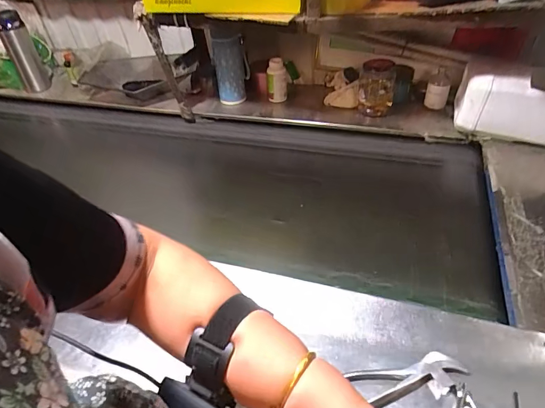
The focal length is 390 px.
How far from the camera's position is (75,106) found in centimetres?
115.2

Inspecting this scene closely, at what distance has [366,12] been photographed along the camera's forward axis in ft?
2.55

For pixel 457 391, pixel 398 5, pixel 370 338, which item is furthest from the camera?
pixel 398 5

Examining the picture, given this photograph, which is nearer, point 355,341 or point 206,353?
point 206,353

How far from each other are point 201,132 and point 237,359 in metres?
0.82

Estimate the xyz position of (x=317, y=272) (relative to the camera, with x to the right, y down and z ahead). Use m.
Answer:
(0.071, 0.110, 0.625)

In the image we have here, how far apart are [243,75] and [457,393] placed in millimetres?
873

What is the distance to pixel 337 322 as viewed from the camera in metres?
0.53

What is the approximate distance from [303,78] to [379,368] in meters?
0.91

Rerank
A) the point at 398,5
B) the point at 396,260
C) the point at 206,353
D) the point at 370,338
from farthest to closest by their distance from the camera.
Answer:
1. the point at 398,5
2. the point at 396,260
3. the point at 370,338
4. the point at 206,353

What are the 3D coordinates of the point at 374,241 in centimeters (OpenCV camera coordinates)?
(18.1, 6.7, 69.8)

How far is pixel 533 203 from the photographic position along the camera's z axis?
0.88m

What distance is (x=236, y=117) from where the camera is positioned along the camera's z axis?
1.02 meters

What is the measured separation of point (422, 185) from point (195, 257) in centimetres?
61.2

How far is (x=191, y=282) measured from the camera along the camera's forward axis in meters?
0.32

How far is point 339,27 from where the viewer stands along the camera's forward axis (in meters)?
0.85

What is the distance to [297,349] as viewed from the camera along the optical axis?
0.29m

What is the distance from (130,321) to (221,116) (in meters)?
0.77

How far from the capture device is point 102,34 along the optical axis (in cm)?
119.9

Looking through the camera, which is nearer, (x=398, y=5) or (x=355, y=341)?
(x=355, y=341)

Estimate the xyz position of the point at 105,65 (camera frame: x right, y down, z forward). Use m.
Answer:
(-0.507, -0.422, 1.178)

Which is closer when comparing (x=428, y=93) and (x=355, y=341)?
(x=355, y=341)

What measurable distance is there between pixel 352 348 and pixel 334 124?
23.76 inches
